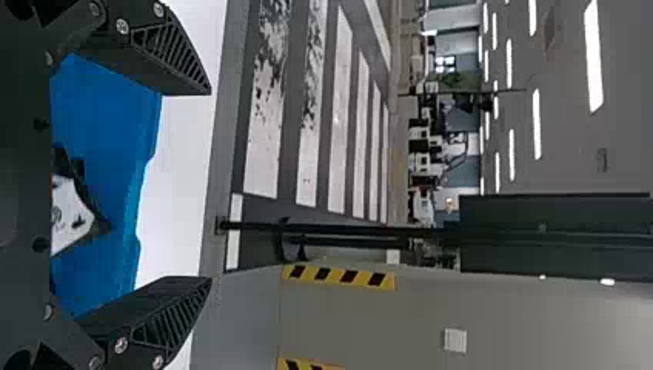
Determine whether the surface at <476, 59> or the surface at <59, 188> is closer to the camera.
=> The surface at <59, 188>.
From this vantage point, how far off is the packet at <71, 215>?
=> 27cm.
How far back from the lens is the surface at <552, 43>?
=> 449cm.
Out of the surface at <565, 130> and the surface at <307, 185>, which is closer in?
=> The surface at <307, 185>.
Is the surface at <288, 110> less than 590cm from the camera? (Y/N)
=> Y.
